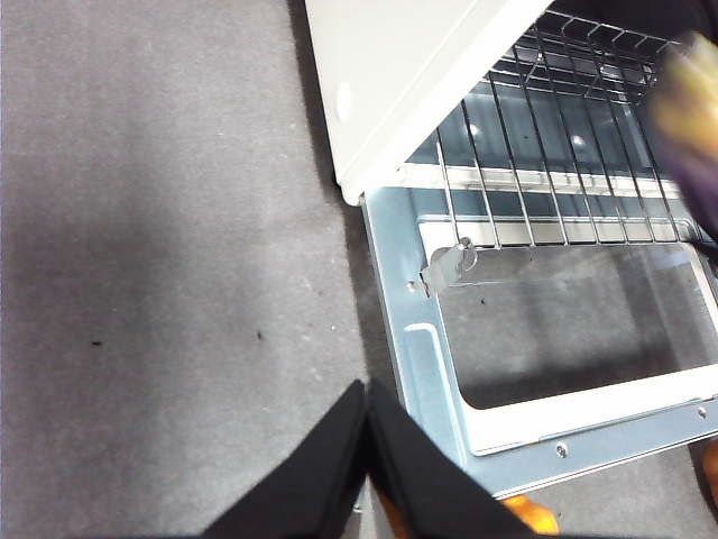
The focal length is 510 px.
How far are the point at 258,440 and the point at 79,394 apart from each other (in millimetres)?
82

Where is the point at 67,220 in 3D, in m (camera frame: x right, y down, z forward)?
(-0.144, -0.024, 0.247)

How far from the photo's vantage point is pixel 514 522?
6.5 cm

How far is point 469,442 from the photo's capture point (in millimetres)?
246

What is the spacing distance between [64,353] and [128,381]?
0.030 metres

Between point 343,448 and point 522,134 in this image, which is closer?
point 343,448

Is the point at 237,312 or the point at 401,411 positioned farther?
the point at 237,312

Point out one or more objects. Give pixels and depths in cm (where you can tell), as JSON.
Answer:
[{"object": "grey table", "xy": [168, 225], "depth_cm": 26.6}, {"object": "rack", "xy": [550, 157]}]

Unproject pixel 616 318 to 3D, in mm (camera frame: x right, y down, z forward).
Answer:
(184, 35, 378)

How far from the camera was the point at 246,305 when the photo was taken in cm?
26.8

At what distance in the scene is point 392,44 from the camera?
0.732 ft

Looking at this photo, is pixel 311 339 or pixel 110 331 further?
pixel 311 339

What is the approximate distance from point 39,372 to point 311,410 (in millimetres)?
123

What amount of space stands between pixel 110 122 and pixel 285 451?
195 mm

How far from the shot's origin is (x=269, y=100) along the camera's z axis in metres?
0.320

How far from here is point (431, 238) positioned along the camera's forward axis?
287 mm

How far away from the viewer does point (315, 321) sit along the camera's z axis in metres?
0.281

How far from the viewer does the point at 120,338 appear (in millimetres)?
238
